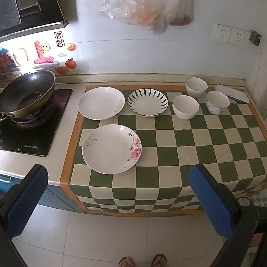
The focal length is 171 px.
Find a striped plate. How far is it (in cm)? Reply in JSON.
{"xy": [147, 103], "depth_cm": 76.2}
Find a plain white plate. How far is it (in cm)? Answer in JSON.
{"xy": [101, 103], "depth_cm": 78.7}
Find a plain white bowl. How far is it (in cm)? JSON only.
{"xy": [185, 107], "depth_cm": 71.2}
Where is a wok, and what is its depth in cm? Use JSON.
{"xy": [26, 97], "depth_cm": 76.7}
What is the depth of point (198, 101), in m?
0.752
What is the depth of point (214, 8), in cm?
55.5
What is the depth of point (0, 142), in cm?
65.1
